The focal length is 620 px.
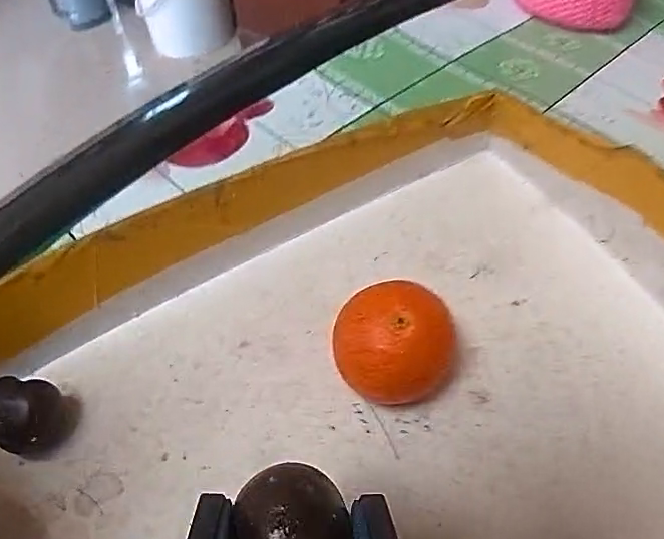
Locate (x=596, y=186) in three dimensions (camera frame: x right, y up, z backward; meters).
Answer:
(0.094, 0.032, -0.205)

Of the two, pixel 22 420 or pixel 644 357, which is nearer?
pixel 22 420

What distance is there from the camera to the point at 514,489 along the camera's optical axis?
0.160m

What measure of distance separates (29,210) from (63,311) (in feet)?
0.254

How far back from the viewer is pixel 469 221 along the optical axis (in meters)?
0.225

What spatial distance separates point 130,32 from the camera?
200.4cm

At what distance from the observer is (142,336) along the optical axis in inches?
7.84

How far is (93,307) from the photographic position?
0.191m

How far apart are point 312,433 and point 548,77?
0.735ft

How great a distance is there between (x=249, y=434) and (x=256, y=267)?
63mm

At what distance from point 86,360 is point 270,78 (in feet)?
0.544

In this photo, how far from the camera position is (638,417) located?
170 mm

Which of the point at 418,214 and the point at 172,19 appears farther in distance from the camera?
the point at 172,19

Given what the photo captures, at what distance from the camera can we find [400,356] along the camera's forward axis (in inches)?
6.34

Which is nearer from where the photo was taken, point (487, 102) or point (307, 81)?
point (487, 102)

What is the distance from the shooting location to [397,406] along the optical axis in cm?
17.9

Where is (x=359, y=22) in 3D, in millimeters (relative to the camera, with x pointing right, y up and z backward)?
(17, 137, -321)

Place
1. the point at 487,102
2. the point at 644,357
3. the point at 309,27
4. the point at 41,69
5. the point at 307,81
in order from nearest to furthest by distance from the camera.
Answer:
the point at 644,357 < the point at 487,102 < the point at 307,81 < the point at 309,27 < the point at 41,69

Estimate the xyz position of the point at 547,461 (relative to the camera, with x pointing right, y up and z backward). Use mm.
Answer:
(63, -53, -164)

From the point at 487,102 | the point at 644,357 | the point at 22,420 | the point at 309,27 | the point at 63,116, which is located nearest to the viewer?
the point at 22,420

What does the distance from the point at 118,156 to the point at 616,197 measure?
7.91 inches

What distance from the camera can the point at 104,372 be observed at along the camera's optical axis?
191mm
